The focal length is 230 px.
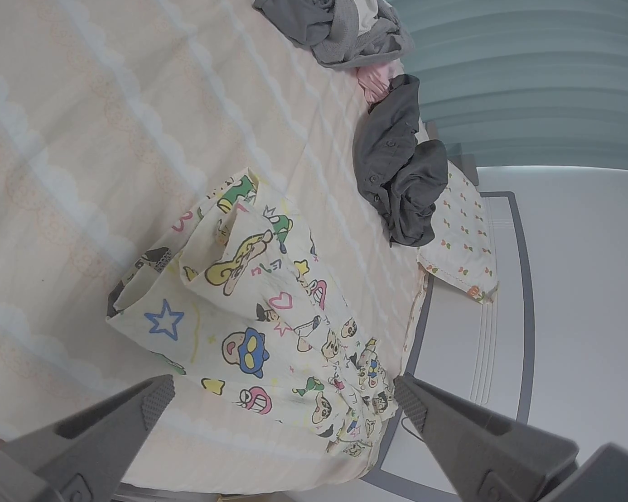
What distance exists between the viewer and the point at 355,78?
43.5cm

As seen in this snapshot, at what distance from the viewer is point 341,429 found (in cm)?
34.3

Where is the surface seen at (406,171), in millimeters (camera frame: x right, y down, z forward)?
(176, -149, 426)

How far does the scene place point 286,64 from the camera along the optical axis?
0.253 meters

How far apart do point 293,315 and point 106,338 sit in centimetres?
15.5

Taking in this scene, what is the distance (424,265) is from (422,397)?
844mm

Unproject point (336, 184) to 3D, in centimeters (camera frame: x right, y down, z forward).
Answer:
(3.4, -9.8, 34.3)

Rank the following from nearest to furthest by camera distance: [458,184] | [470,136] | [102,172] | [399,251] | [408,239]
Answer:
[102,172] → [408,239] → [399,251] → [458,184] → [470,136]

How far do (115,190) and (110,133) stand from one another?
4.0 centimetres

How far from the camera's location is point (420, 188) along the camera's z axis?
449mm

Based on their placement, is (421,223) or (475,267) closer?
(421,223)

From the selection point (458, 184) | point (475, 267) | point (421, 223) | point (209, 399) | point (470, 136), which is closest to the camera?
point (209, 399)

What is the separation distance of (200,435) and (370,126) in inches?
19.45

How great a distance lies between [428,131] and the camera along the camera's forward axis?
1334 millimetres

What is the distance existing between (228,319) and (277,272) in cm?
5.2

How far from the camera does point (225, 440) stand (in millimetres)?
180

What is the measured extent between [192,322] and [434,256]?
839 mm

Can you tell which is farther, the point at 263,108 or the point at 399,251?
the point at 399,251

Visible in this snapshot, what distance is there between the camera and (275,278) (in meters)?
0.181

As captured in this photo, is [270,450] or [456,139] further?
[456,139]

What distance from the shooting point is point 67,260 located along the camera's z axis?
0.303 feet

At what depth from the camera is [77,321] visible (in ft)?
0.313

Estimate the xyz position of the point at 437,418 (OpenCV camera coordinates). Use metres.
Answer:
(0.044, 0.056, 0.065)
